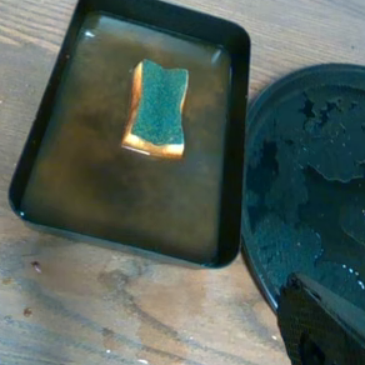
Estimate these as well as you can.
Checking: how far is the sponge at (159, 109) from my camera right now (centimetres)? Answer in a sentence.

The sponge at (159, 109) is at a depth of 38.2 cm.

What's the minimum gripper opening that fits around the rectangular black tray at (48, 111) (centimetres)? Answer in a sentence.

Measured across, the rectangular black tray at (48, 111) comes to 19.3 cm.

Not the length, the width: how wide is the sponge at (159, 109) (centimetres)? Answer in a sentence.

The sponge at (159, 109) measures 4.9 cm across.

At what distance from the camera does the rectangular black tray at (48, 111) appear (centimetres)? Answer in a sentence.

The rectangular black tray at (48, 111) lies at roughly 38.1 cm from the camera.

